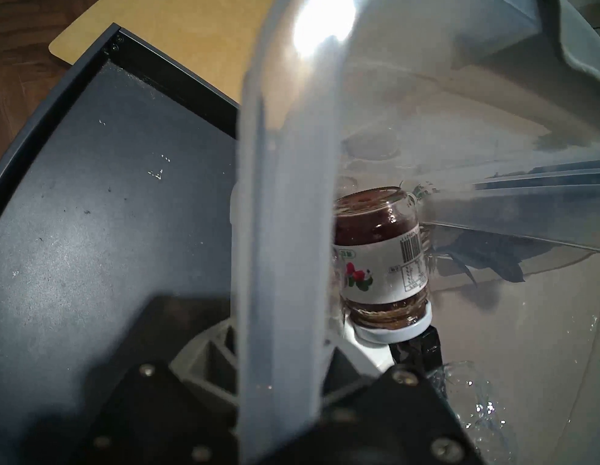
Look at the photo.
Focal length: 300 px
How far is the black shelf seen at (58,246) from me, looking through this camera in mm? Answer in JSON.
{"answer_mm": 289}
The spot at pixel (108,113) is how far from the camera in mm? Answer in JSON.
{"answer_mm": 364}
Tell me if the spot at pixel (14,22) is nearer to the camera than 2000 mm. Answer in JSON.
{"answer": true}
Quick one: the spot at pixel (56,75) nearer the lens than the spot at pixel (220,187)? Answer in JSON.
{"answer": false}
Compare the depth of the spot at pixel (61,28) and the spot at pixel (12,298). Which is farther? Answer in JSON.
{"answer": "spot at pixel (61,28)"}
Please report the distance between the lens and the spot at pixel (109,117). Report lengths in mm. Answer in JSON.
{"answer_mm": 365}
Can you estimate how far the black shelf seen at (58,246) is from the spot at pixel (14,22) in mm? Answer in JSON.
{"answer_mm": 1426}
